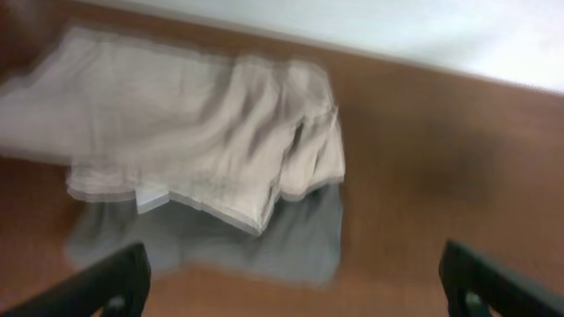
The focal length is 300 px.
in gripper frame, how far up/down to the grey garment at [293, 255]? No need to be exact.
down 7 in
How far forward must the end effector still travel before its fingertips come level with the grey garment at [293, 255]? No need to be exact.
7 in
